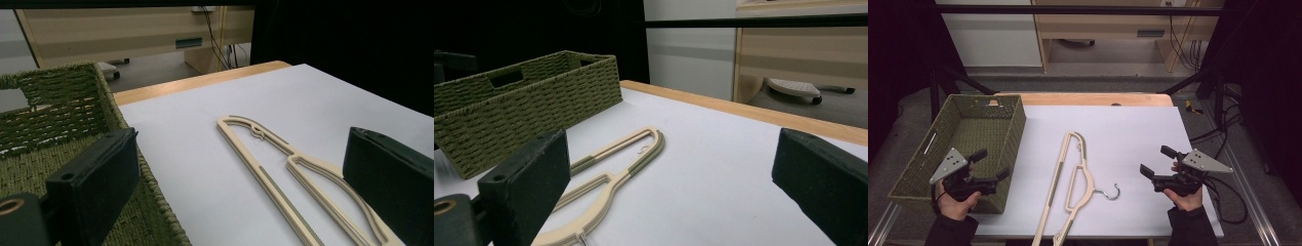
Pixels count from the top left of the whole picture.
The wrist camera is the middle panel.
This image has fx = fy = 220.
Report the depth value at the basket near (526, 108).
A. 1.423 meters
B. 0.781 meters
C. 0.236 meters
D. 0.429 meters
D
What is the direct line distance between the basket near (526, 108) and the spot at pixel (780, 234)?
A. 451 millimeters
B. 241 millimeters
A
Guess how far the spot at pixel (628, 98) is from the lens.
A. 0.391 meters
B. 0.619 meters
B
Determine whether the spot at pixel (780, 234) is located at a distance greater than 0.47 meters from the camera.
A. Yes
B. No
B
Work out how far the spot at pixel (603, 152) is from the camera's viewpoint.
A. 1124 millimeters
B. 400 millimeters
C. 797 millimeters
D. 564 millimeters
B
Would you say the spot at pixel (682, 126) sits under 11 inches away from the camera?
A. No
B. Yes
A
